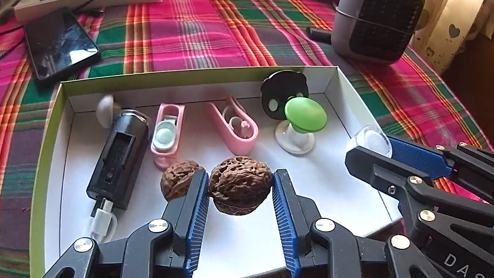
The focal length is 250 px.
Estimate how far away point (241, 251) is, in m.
0.138
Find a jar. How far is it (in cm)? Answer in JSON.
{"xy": [371, 141], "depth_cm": 14.2}
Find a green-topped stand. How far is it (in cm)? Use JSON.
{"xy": [302, 121], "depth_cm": 17.5}
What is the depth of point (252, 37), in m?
0.301
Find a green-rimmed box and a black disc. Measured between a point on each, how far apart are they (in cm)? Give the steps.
Green-rimmed box: at (47, 129), depth ≈ 12.9 cm
Black disc: at (283, 90), depth ≈ 20.5 cm
Gap in the image plane ≈ 16.3 cm
Depth gap = 20.5 − 12.9 = 7.6 cm
Total distance = √(gap in the image plane² + depth gap²) = √(16.3² + 7.6²) = 18.0 cm
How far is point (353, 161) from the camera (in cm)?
13.6
